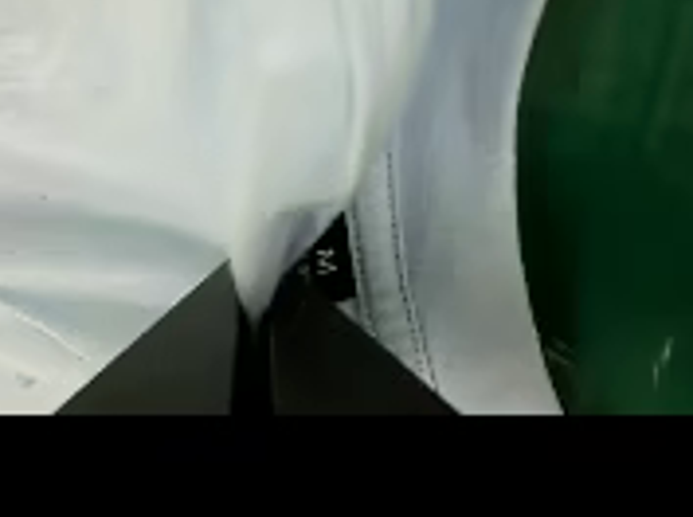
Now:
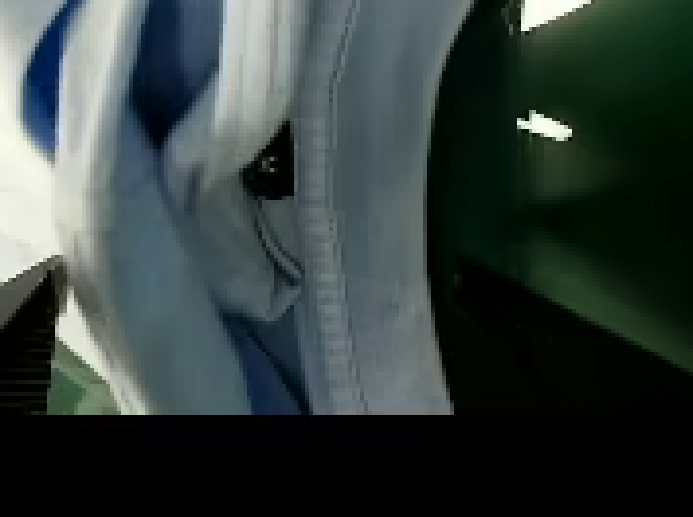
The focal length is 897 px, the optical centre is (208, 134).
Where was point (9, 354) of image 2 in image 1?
on the gripper
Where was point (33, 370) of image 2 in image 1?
on the gripper
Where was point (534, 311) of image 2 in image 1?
on the gripper
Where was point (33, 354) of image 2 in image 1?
on the gripper
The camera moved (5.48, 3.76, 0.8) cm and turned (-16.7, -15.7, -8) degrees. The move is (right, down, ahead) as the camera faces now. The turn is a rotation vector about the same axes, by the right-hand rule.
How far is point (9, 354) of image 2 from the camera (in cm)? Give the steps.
Match in image 1: it moves with the camera, so can't triangulate
Depth: about 13.8 cm
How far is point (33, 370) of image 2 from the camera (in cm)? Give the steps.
Match in image 1: it moves with the camera, so can't triangulate
Depth: about 14.9 cm
